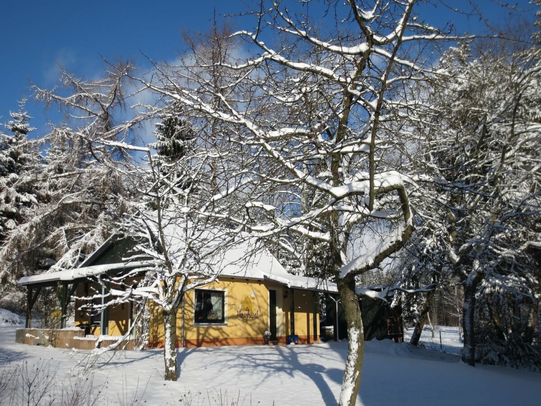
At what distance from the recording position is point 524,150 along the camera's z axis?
496 inches

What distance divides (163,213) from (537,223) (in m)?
11.6

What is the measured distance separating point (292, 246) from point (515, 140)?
5.92 metres

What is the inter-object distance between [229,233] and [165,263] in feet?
12.8

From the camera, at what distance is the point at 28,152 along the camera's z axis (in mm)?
31188

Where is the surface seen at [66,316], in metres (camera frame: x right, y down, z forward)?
(-8.26, 4.57, 18.64)

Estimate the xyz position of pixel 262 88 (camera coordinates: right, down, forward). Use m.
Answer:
(-0.12, -1.78, 7.14)

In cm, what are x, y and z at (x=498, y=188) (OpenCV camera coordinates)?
(605, -38, 1221)

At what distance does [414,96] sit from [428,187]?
2190mm

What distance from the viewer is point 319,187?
639 cm

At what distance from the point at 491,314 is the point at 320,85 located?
1534cm

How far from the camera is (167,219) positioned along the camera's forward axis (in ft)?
29.6

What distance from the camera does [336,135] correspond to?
25.0ft

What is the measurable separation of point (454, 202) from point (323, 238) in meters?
8.44

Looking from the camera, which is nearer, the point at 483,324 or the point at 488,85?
the point at 488,85

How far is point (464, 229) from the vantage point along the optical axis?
11000 mm

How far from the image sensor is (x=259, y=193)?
815cm

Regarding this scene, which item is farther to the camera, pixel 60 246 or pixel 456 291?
pixel 456 291

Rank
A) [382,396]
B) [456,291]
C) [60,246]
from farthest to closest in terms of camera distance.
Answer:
1. [456,291]
2. [60,246]
3. [382,396]

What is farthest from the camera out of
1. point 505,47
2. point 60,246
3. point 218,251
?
point 60,246

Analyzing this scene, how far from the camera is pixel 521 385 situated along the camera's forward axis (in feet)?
41.8

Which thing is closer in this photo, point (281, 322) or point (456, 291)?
point (281, 322)

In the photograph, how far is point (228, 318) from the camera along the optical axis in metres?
17.8
